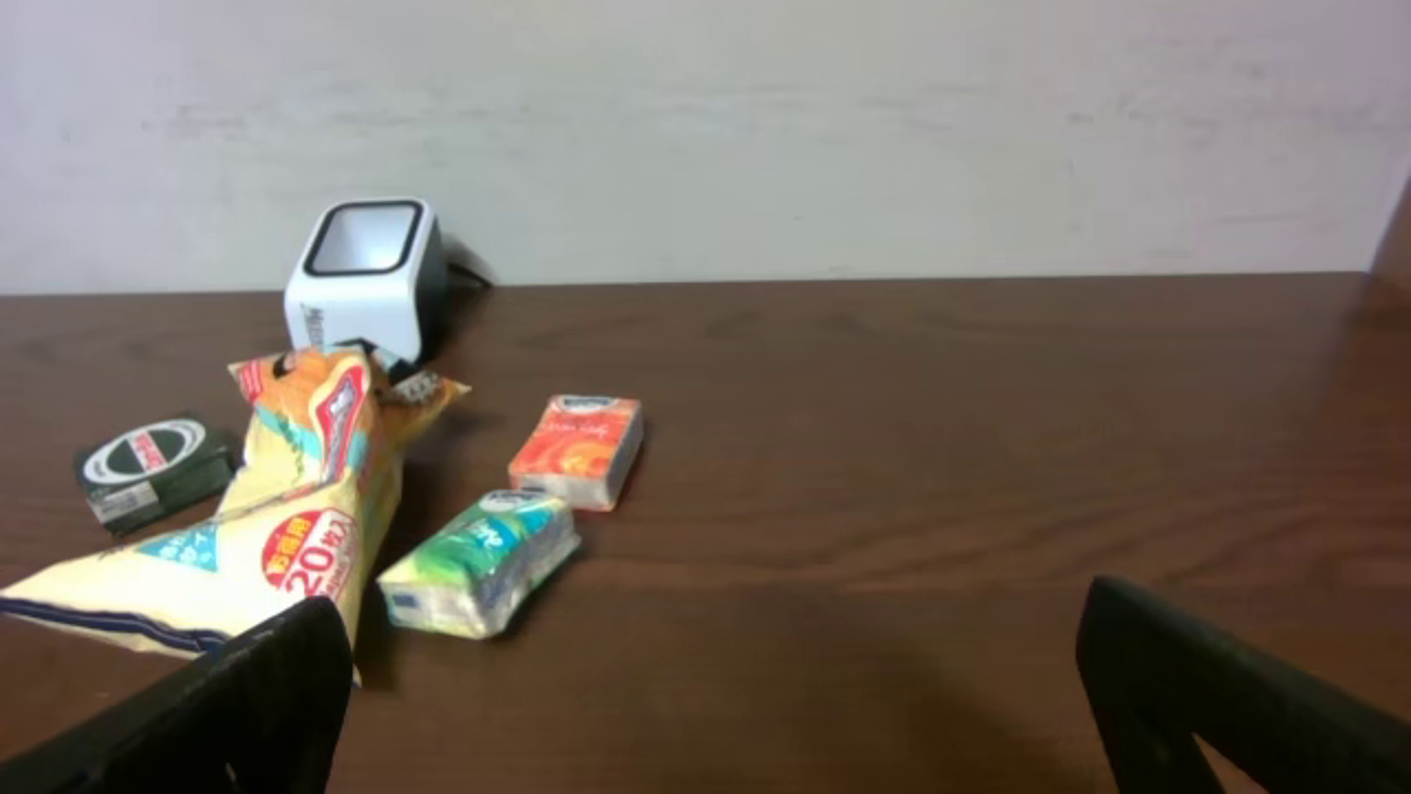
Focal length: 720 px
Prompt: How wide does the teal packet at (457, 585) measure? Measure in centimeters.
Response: 4.6

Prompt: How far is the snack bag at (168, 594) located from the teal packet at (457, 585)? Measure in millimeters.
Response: 101

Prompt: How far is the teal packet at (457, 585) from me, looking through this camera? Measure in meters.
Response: 0.280

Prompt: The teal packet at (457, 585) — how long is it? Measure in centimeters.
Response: 8.2

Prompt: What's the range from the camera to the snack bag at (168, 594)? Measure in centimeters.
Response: 25.8

